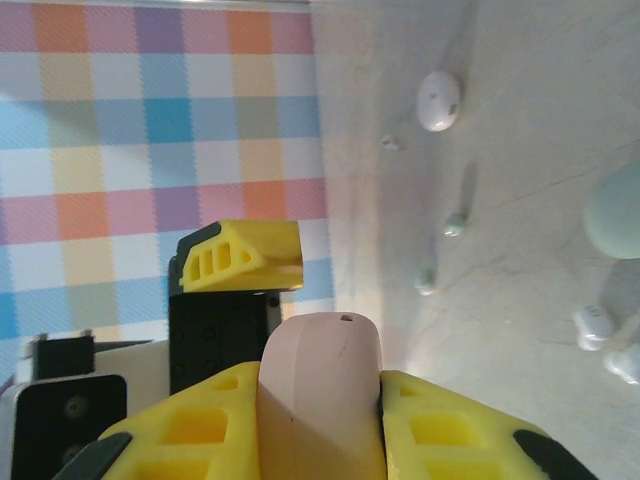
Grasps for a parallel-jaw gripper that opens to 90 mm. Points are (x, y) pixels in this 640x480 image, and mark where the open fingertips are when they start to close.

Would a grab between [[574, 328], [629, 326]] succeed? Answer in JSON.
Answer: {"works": true}

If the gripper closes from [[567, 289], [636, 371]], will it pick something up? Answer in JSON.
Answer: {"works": false, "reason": "blocked"}

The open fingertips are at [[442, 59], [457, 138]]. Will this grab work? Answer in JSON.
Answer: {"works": true}

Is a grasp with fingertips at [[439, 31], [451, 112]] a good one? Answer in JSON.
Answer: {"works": false, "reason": "finger_hits_object"}

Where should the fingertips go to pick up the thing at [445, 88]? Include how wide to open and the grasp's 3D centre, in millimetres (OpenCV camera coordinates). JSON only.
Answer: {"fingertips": [[442, 143], [449, 58]], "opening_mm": 70, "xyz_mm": [114, -121, 342]}

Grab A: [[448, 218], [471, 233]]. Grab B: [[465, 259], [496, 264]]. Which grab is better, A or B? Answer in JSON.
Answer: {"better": "A", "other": "misses"}

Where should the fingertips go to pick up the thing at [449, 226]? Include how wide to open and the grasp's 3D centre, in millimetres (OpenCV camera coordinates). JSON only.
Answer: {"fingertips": [[452, 193], [462, 255]], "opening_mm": 55, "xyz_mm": [126, -15, 346]}

